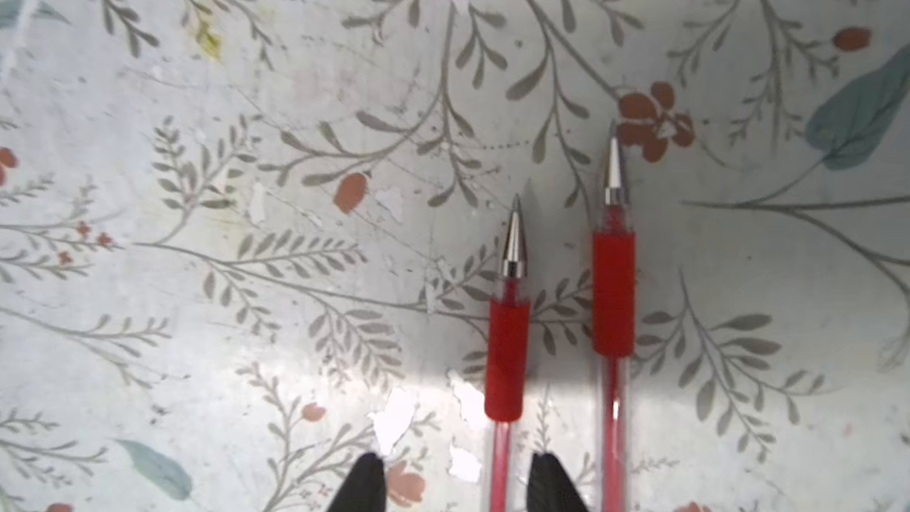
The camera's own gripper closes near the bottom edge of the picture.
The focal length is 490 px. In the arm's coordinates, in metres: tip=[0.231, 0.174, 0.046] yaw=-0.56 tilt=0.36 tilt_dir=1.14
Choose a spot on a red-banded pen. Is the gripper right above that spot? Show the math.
Red-banded pen: at (504, 352)
Where the gripper would land: (474, 384)
Gap right in the picture ≈ 0.008 m
Gap up in the picture ≈ 0.012 m
Picture right, in the arm's axes = (cos(yaw), sin(yaw)) = (cos(-0.56), sin(-0.56)) = (0.847, -0.531)
Picture up, in the arm's axes = (-sin(yaw), cos(yaw)) = (0.531, 0.847)
Move = gap right × picture right + gap up × picture up = 0.008 × (0.847, -0.531) + 0.012 × (0.531, 0.847) = (0.013, 0.006) m
Goal = tip + move = (0.231, 0.174) + (0.013, 0.006) = (0.244, 0.180) m
Length of the move = √(0.013² + 0.006²) = 0.014 m
Lined up (within 0.02 m)? 0.014 < 0.02, so yes
